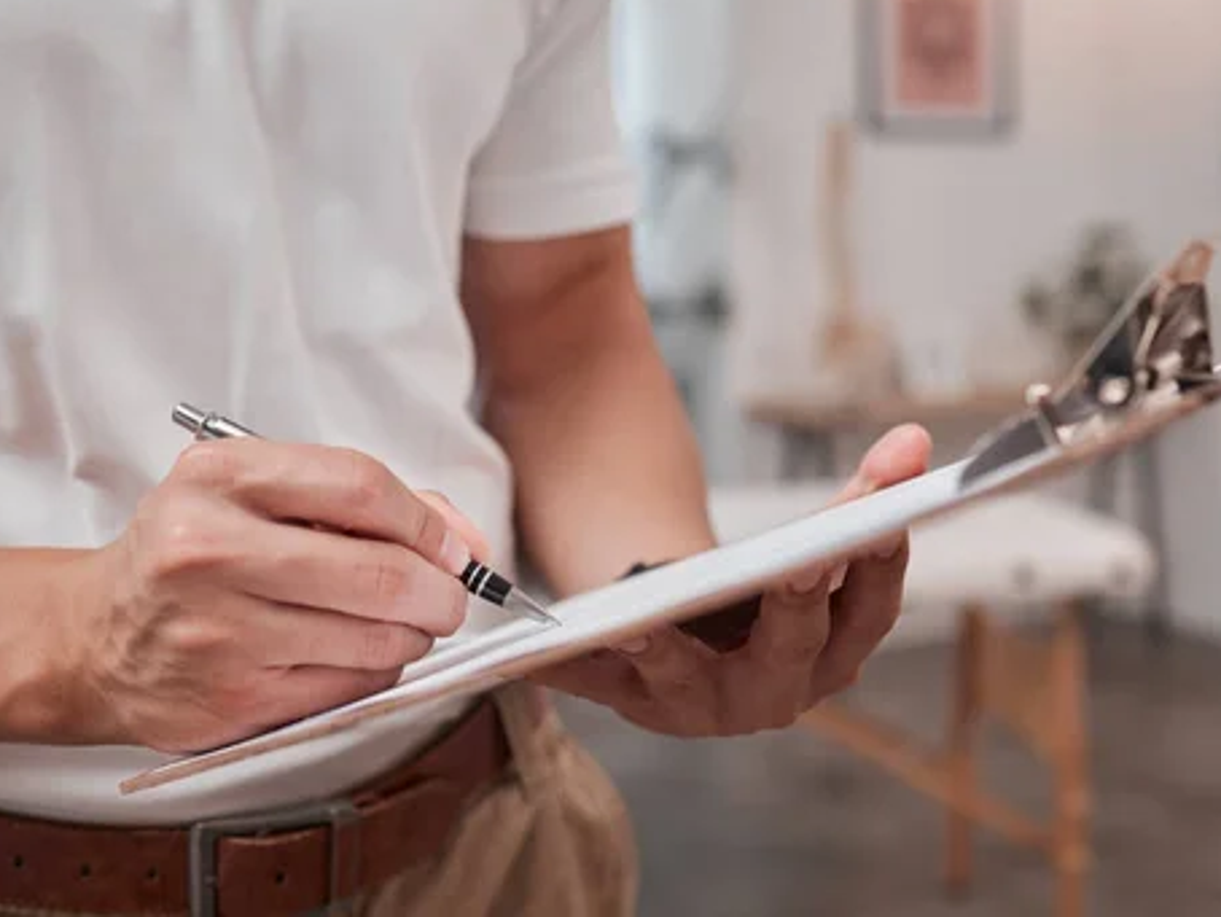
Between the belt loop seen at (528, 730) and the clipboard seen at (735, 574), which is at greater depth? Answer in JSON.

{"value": "belt loop"}

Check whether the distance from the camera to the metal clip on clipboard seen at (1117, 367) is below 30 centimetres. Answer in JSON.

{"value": false}

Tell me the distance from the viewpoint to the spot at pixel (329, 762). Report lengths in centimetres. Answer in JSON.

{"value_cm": 77}

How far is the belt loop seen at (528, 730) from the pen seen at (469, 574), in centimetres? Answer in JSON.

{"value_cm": 20}

